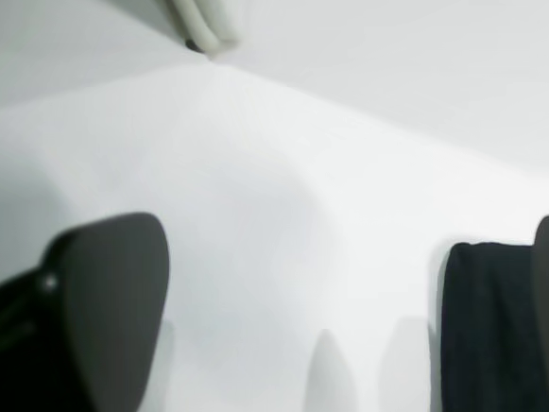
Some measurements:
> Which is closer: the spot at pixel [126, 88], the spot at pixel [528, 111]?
The spot at pixel [528, 111] is the nearer one.
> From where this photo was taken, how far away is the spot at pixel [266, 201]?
About 22.1cm from the camera.
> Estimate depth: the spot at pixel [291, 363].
It's 19.8cm away.
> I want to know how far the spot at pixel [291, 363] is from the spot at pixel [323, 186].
Approximately 7.3cm.
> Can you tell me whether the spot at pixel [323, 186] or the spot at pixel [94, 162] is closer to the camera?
The spot at pixel [323, 186], I think.
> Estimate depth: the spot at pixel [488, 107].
20.6cm from the camera.
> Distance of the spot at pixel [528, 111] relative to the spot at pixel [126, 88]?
18.1cm
